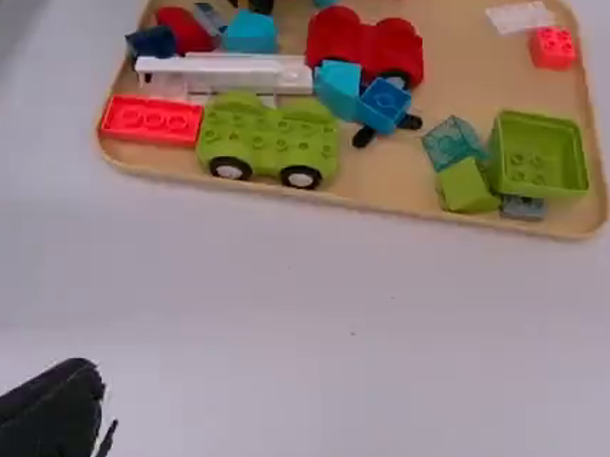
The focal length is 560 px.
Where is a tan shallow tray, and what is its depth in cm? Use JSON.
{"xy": [481, 73], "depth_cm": 48.8}
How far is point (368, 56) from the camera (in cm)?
44.1
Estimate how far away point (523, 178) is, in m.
0.389
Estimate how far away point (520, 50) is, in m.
0.512
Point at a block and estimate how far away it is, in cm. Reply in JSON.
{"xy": [461, 188], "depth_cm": 39.6}
